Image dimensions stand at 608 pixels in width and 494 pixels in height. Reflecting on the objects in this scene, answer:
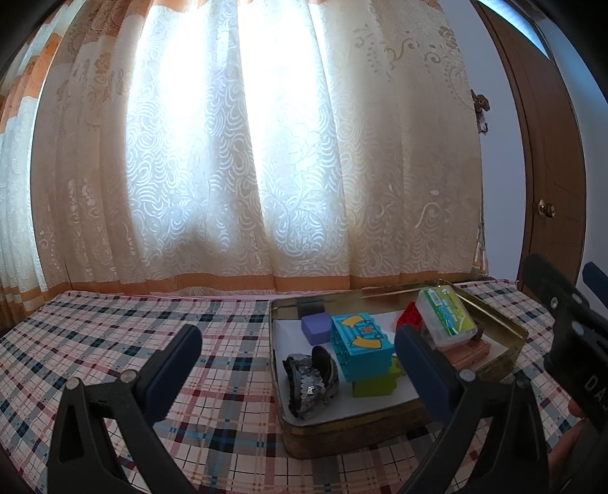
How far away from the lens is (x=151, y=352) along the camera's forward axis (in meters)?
0.251

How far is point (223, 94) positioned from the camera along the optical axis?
302 millimetres

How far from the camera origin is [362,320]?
210 mm

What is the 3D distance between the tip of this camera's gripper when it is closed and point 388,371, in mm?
112

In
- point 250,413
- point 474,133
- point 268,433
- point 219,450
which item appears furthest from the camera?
point 474,133

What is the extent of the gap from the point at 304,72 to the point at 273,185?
216 millimetres

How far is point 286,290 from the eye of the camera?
1.448 ft

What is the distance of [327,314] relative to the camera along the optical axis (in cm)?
30.6

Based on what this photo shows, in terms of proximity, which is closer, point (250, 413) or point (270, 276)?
point (250, 413)

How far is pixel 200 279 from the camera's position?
0.455m

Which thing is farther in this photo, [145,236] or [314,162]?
[145,236]

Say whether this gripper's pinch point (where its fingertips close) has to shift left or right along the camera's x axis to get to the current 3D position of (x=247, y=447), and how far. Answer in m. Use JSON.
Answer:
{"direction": "left", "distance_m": 0.041}

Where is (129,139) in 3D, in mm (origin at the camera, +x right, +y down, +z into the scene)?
(-317, -227, 308)

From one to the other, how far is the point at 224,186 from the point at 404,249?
350 millimetres

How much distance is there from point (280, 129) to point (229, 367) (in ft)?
1.168

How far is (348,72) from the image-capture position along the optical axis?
1.019 feet

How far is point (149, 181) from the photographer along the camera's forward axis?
0.354m

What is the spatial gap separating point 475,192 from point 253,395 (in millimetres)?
533

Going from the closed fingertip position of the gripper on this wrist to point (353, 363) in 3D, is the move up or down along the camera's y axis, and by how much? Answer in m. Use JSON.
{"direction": "down", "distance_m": 0.047}

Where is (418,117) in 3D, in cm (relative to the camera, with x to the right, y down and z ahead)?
(22.1, -25.9, 32.4)

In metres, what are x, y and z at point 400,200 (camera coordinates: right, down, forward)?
(0.186, -0.108, 0.382)

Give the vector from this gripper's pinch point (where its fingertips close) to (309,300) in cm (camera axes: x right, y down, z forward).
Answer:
(1.7, 1.9, 17.8)

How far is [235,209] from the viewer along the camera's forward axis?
0.375 meters

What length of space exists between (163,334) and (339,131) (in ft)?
1.444

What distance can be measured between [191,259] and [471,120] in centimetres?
65.8

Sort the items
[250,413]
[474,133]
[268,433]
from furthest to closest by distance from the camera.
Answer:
[474,133] → [250,413] → [268,433]

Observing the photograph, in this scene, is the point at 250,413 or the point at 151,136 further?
the point at 151,136
